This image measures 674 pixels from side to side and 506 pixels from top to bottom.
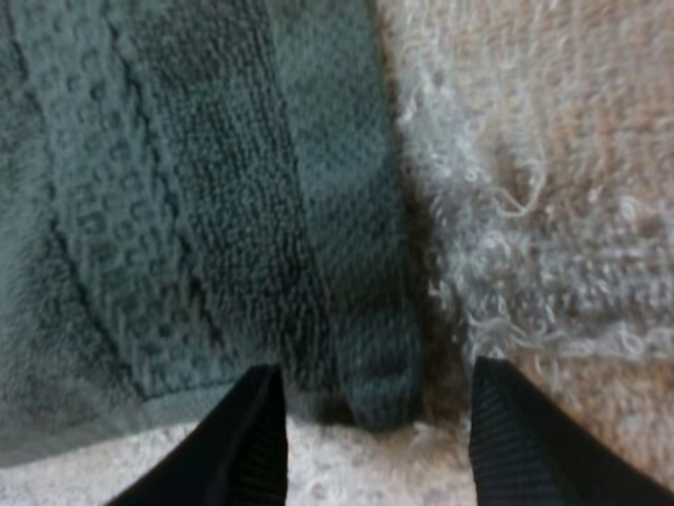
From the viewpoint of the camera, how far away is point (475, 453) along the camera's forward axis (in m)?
0.14

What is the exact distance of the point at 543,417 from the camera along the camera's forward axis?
112 mm

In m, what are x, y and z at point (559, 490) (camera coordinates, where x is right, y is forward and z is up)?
(0.031, 0.094, -0.033)

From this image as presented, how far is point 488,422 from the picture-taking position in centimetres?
13.0

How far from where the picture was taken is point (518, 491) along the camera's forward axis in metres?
0.11

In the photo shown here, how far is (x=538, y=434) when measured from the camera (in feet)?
0.35

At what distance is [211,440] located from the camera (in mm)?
77

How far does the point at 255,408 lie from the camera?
85 mm

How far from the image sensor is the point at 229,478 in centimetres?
7.2

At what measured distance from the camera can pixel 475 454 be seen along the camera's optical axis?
5.57 inches
